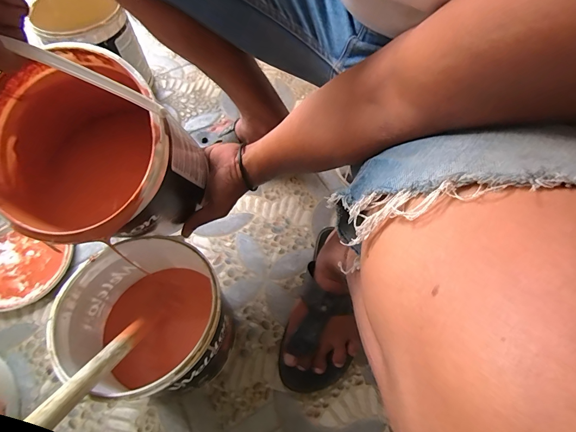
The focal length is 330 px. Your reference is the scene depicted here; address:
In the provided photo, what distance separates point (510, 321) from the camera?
9.5cm

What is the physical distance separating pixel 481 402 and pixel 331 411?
451 mm

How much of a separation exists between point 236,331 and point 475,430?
0.47m

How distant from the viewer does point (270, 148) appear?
379 mm

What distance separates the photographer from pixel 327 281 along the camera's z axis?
0.48 meters

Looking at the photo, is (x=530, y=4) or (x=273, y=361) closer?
(x=530, y=4)

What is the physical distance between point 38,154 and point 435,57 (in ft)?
1.37

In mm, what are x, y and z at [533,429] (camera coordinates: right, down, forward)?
(60, 52, 80)

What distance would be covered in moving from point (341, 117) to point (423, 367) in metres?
0.22

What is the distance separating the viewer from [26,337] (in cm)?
53.0

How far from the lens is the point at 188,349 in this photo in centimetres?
50.3

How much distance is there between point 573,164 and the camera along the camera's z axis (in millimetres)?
138

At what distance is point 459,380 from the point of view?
0.322 ft

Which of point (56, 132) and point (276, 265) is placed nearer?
point (56, 132)

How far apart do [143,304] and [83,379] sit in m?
0.17

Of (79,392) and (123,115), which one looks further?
(123,115)

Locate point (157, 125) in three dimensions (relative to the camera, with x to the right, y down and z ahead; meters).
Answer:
(-0.120, -0.083, 0.299)

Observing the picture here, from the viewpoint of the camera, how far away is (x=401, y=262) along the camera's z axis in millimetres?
151

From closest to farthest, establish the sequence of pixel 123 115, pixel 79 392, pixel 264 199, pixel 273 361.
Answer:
pixel 79 392
pixel 123 115
pixel 273 361
pixel 264 199

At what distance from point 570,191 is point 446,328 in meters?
0.07

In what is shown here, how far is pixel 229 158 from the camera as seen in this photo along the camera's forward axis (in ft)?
1.46

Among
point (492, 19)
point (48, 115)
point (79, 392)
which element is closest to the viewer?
point (492, 19)

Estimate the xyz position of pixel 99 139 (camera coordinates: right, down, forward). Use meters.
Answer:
(-0.252, -0.102, 0.435)
